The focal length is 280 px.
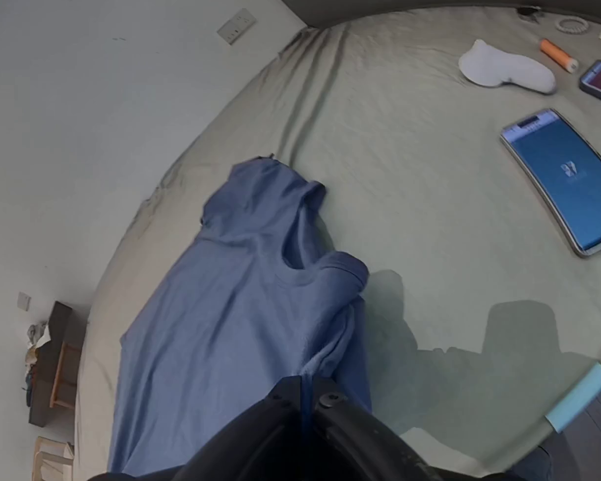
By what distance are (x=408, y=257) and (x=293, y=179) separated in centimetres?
21.7

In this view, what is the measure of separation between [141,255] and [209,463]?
1020 millimetres

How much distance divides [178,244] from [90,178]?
1016 mm

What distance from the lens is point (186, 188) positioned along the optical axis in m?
0.897

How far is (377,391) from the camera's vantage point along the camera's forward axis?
0.199m

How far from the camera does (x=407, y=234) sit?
0.842ft

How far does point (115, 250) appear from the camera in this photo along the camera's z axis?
1.457 meters

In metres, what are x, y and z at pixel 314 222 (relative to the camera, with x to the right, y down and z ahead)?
(0.018, -0.022, 0.348)

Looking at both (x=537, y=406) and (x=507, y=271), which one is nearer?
(x=537, y=406)

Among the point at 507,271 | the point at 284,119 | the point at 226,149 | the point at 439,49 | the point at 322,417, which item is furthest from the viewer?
the point at 226,149

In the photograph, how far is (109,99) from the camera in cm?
103.2

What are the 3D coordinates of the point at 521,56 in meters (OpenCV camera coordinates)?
(0.258, -0.228, 0.215)

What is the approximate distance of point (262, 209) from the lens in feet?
1.360

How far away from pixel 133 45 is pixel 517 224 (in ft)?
4.937

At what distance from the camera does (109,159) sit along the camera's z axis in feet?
3.884

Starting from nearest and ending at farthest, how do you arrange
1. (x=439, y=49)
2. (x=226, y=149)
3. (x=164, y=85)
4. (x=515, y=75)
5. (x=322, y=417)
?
(x=322, y=417) → (x=515, y=75) → (x=439, y=49) → (x=226, y=149) → (x=164, y=85)

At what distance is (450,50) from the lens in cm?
35.2

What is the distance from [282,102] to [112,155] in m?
1.035

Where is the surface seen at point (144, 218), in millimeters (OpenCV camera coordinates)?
(-743, -111, 1201)

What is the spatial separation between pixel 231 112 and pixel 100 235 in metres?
1.047

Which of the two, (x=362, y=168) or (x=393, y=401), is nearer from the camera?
(x=393, y=401)

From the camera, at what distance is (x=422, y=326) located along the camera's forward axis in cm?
20.4

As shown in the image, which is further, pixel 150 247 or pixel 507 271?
pixel 150 247
